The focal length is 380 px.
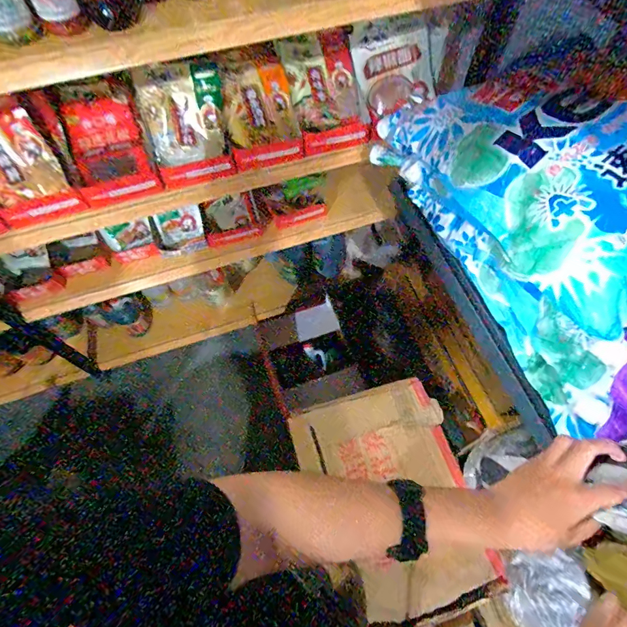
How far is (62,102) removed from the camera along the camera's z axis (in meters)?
0.70

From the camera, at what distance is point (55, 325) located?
1.11m

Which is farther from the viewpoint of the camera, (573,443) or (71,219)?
(71,219)

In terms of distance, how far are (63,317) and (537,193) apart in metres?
1.19

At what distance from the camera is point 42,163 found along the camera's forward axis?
722 millimetres

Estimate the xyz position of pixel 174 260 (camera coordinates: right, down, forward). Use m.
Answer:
(-0.379, -0.145, 1.039)

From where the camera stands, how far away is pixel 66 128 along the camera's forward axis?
2.419 feet

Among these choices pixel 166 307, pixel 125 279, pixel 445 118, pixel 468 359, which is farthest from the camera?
pixel 166 307

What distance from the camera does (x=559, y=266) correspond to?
14.64 inches

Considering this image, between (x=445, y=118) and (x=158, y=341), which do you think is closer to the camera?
(x=445, y=118)

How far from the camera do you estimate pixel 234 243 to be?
108.2cm

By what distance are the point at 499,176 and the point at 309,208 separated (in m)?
0.63

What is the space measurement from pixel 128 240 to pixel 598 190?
1009 millimetres

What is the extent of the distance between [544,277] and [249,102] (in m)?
0.72

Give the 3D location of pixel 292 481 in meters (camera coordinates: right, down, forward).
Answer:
(-0.036, 0.283, 0.645)

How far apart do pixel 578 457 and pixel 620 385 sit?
7.8cm

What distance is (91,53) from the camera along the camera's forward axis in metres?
0.62

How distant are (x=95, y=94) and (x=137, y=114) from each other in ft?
0.26

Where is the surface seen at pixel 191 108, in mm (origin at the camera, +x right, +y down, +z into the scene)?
(-250, -422, 785)

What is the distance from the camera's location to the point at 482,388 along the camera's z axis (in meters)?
0.74

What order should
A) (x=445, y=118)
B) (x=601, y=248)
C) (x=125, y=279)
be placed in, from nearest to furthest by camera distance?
(x=601, y=248)
(x=445, y=118)
(x=125, y=279)

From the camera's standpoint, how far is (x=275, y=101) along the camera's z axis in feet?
2.79

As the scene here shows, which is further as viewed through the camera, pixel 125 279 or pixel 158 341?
pixel 158 341
